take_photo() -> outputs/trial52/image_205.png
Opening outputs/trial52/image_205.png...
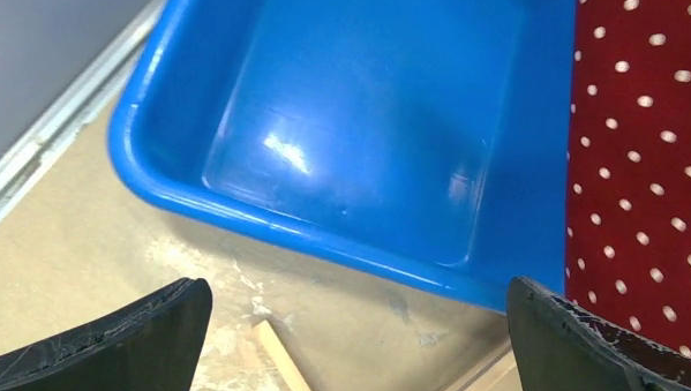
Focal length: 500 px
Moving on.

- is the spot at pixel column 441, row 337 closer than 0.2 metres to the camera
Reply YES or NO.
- NO
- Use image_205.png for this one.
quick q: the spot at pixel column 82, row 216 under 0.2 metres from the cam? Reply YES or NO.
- NO
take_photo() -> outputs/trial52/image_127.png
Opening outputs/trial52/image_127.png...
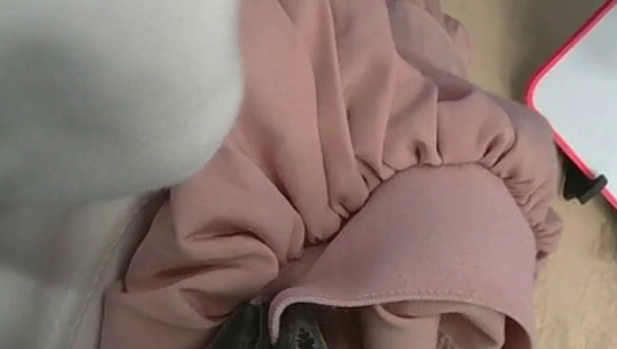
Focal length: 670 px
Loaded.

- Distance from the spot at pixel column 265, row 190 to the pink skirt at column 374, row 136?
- 0.032 metres
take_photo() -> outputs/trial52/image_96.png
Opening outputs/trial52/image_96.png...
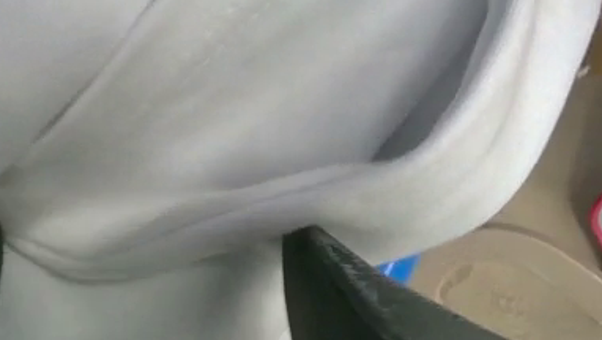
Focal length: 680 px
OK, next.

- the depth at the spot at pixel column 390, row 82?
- 0.140 metres
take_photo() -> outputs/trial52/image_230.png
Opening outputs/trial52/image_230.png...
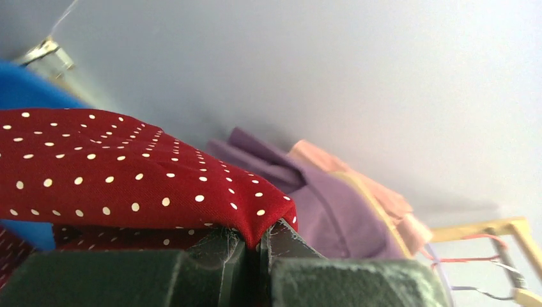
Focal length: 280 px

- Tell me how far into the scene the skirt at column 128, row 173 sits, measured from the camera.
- 0.108 metres
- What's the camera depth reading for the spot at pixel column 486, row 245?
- 0.425 metres
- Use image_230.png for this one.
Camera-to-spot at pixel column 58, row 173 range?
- 0.106 metres
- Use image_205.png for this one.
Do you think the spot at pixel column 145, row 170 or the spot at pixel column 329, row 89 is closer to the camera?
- the spot at pixel column 145, row 170
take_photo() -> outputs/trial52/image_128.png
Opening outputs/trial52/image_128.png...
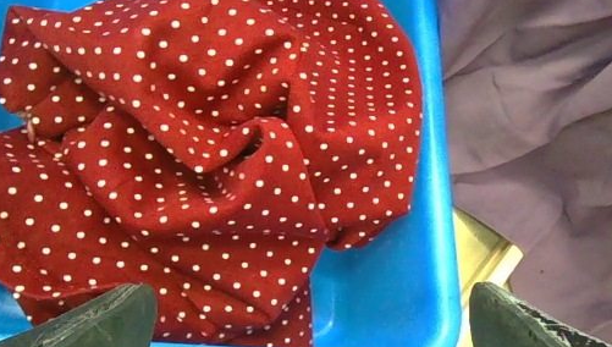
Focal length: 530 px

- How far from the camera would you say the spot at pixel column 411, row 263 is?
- 0.319 metres
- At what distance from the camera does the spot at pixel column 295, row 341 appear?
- 0.344 metres
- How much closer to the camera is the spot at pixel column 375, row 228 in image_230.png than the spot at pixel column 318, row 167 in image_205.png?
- 0.111 metres
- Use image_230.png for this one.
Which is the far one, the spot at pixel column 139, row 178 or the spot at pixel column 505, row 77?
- the spot at pixel column 505, row 77
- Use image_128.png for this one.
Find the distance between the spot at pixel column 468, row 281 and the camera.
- 0.430 metres
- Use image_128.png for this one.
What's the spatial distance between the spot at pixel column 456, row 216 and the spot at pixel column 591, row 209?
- 0.113 metres
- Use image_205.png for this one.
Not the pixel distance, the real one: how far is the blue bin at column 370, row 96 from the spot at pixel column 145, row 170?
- 0.229 metres
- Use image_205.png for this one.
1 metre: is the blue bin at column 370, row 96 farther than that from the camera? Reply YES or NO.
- NO
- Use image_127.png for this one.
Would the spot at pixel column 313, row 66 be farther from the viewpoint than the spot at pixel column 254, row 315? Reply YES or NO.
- YES
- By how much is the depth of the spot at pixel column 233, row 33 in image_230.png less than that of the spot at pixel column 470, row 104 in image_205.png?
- 0.067 metres
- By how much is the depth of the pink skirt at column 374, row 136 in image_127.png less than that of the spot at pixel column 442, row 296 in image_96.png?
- 0.325 metres
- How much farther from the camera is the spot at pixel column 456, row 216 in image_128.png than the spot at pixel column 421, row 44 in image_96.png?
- 0.328 metres
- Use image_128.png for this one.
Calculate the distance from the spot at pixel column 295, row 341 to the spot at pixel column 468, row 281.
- 0.169 metres
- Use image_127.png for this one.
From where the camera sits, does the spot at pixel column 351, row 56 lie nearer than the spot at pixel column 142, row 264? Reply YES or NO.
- NO
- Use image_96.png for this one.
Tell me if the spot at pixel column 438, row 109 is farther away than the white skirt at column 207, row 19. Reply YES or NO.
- YES
